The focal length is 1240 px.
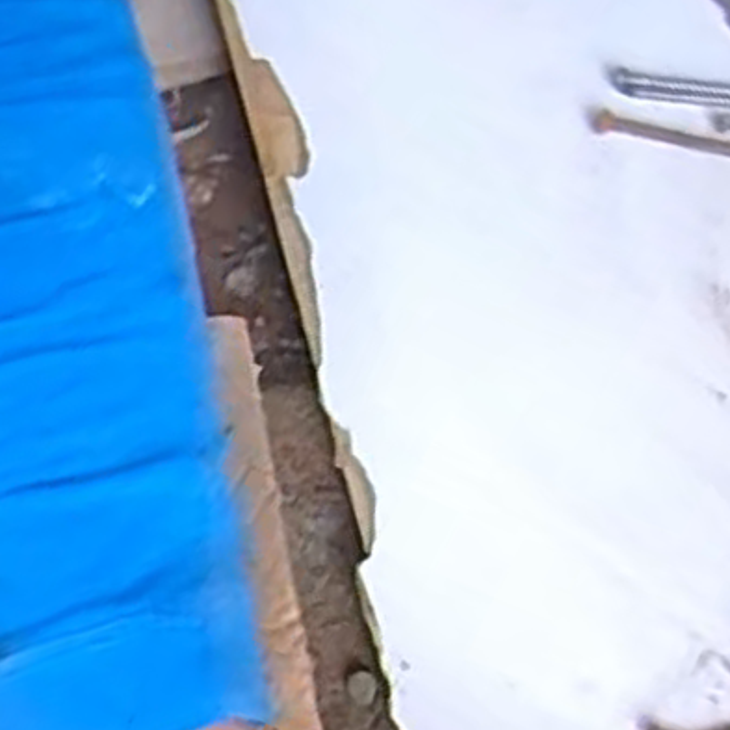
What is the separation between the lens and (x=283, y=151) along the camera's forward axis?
443 mm

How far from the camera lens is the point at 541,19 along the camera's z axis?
1.503ft

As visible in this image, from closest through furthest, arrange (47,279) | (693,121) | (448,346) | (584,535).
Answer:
(47,279), (584,535), (448,346), (693,121)

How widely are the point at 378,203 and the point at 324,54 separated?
7.3 cm

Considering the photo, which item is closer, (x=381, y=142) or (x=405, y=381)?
(x=405, y=381)

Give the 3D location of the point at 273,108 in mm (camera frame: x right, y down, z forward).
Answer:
(-33, -93, 451)

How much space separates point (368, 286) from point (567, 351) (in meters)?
0.07

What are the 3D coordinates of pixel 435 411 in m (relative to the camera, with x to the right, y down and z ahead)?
(0.021, 0.014, 0.376)

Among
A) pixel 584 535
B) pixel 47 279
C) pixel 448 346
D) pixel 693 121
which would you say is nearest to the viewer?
pixel 47 279

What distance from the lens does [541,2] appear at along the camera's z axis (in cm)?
46.1

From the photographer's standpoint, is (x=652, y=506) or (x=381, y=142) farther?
(x=381, y=142)

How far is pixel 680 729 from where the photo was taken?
32.0cm

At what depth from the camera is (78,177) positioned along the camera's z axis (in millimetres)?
246

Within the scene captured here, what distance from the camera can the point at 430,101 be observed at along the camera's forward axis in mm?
449

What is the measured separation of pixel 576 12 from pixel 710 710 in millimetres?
261

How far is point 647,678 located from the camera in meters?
0.33

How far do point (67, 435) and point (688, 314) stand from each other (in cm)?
21.9

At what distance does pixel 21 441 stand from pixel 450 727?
15.0cm

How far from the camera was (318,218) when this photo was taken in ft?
1.39

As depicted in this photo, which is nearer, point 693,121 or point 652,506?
point 652,506

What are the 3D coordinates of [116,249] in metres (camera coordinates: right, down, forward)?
(-0.049, -0.023, 0.248)

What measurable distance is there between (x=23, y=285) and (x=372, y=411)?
15.6cm

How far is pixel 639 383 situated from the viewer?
37.5 centimetres
